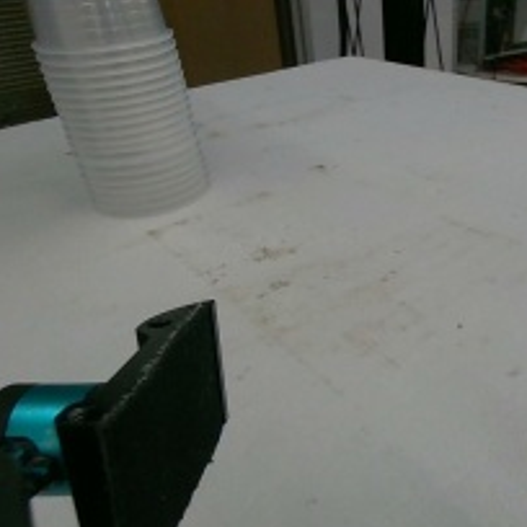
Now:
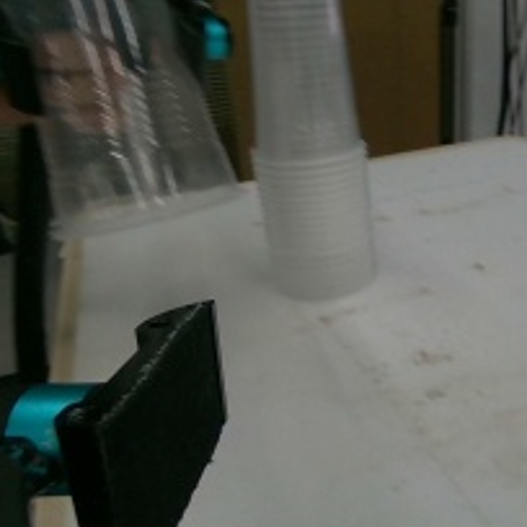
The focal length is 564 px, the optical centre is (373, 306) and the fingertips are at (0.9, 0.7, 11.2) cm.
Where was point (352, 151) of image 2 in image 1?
[158, 36]
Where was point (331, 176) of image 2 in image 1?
[136, 66]
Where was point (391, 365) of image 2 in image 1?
[230, 265]
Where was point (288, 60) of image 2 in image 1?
out of view
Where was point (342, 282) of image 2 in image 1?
[169, 194]
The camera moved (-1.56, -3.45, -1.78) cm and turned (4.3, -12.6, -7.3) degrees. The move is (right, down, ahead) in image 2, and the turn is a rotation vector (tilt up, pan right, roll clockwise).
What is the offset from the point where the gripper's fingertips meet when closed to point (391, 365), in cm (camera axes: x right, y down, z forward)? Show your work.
Same point in image 1: (230, 265)
Lens distortion: small
With the camera's turn undone = (230, 265) rotated by (-4.3, 12.6, 7.3) degrees = (360, 299)
Shift in y = 299 − 365 = -66 px
Pixels from centre = 299 − 306 = -7 px
Depth = (focal length × move down − pixels from centre × move ahead) ÷ shift = (564 × (-3.45) − (-7) × (-1.78)) ÷ (-66) = (-1945.8 − 12.46) ÷ (-66) = -1958.26 ÷ (-66) = 29.7 cm
Right of the camera = (x − centre x) × depth ÷ focal length = (391 − 373) × 29.7 ÷ 564 = 0.9 cm
Down from the camera = (y − centre y) × depth ÷ focal length = (365 − 306) × 29.7 ÷ 564 = 3.1 cm
Offset = (right, down, depth) − fingertips = (0.9, 3.1, 29.7) − (0.9, 0.7, 11.2) = (0.0, 2.4, 18.5) cm
Would the fingertips close on that exact spot? no
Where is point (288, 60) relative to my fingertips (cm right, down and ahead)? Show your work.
Same point in image 1: out of view, so can't triangulate
Depth by eye ≈ 29.9 cm
Right of the camera = (x − centre x) × depth ÷ focal length = (288 − 373) × 29.9 ÷ 564 = -4.5 cm
Down from the camera = (y − centre y) × depth ÷ focal length = (60 − 306) × 29.9 ÷ 564 = -13.0 cm
Offset = (right, down, depth) − fingertips = (-4.5, -13.0, 29.9) − (0.9, 0.7, 11.2) = (-5.4, -13.7, 18.7) cm
Would the fingertips close on that exact spot? no
